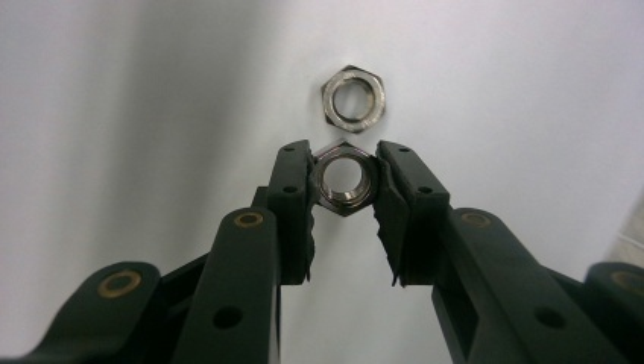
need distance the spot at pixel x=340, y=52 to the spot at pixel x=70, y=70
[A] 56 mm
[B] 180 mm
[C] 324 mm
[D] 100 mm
[D]
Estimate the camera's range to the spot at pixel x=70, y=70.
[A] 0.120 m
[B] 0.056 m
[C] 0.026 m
[A]
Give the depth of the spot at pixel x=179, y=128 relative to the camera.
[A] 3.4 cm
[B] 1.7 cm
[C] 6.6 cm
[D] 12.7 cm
[D]
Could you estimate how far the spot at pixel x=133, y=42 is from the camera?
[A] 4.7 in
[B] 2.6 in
[A]
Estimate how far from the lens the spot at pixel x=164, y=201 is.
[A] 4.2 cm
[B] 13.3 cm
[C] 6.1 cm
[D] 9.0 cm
[B]
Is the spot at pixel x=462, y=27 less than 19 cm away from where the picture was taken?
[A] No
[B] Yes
[B]
